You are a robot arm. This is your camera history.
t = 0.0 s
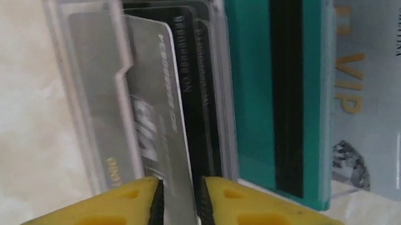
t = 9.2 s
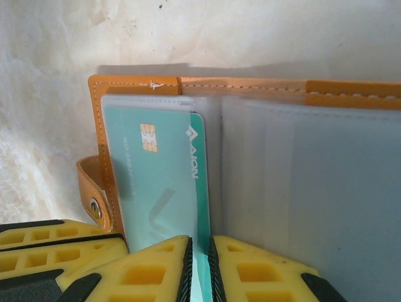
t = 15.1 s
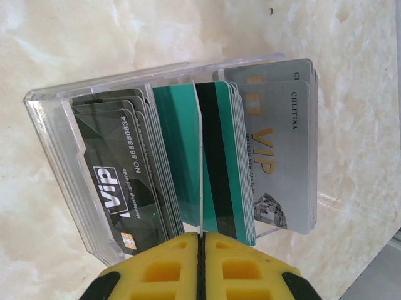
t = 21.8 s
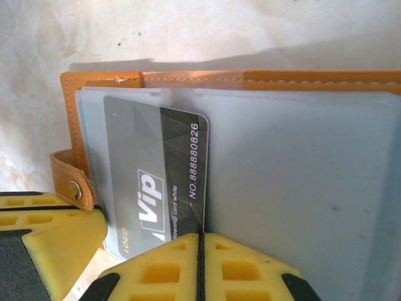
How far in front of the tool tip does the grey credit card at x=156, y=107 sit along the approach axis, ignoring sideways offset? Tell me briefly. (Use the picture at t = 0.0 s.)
Roughly 2.0 centimetres.

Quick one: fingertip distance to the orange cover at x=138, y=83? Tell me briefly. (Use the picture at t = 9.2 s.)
My estimate: 6.8 centimetres.

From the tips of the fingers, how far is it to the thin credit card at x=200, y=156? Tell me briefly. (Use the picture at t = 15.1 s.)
Roughly 4.2 centimetres.

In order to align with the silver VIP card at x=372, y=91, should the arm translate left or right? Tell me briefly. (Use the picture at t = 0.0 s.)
Right, no doubt.

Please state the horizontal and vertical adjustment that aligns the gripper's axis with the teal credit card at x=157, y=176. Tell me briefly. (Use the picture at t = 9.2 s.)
1.8 centimetres left and 2.2 centimetres up in the gripper frame.

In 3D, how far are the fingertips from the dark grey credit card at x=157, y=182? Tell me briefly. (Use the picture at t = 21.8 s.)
3.0 centimetres away.

